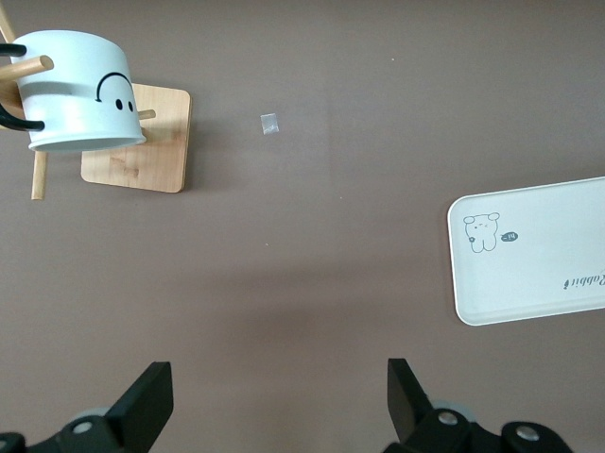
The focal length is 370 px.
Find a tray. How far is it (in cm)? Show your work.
Position in the image: (527, 245)
Endpoints: (522, 189), (540, 316)
Size in pixels = sqrt((540 - 522)^2 + (316 - 189)^2) = 128 px
Actual size: about 21.5 cm
Depth = focal length * actual size / size in pixels = 370 * 21.5 / 128 = 62.1 cm
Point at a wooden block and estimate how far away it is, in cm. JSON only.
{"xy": [149, 165], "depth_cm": 57.0}
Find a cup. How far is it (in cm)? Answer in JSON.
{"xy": [78, 103], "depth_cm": 29.5}
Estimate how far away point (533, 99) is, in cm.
57.3
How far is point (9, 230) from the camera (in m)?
0.59
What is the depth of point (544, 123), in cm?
57.7
